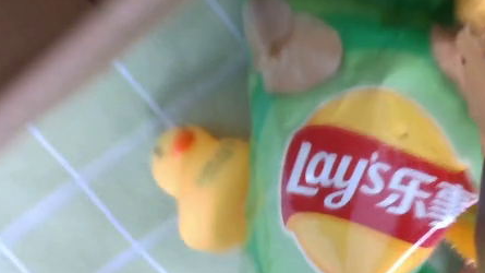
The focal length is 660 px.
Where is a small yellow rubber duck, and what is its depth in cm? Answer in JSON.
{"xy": [203, 189], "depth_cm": 25.5}
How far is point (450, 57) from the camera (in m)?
0.218
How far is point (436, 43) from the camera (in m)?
0.222
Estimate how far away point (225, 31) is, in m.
0.277
